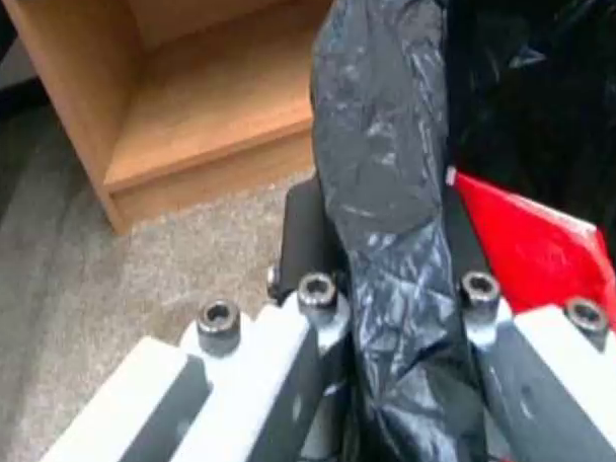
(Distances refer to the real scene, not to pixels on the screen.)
Distance (the spot at pixel [523, 41], the spot at pixel [95, 20])	66.6 cm
Distance (the spot at pixel [169, 92], the spot at pixel [42, 132])	33.5 cm
Distance (the spot at pixel [78, 130], the spot at pixel [596, 4])	60.2 cm
